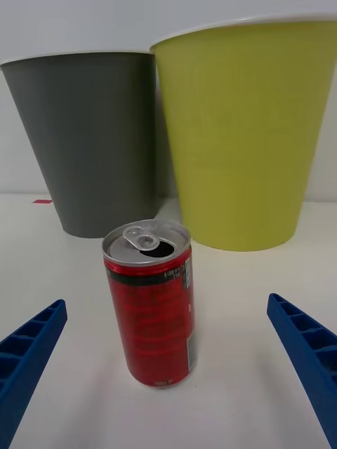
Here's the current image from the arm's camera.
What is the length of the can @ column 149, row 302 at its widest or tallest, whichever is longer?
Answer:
Maybe 0.111 m.
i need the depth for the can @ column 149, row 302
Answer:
I'd say 0.148 m.
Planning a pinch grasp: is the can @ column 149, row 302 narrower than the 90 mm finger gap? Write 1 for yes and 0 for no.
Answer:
1
